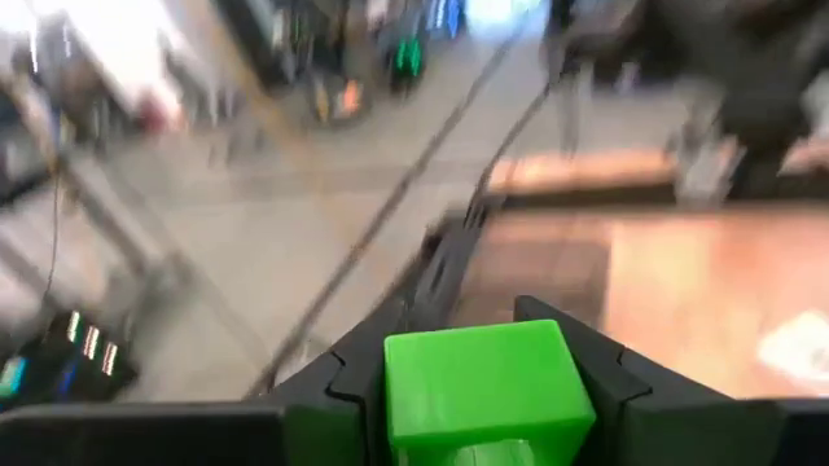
**Question:** For this image, determine the depth of the green brick. Roughly is fine.
**Answer:** 7 cm

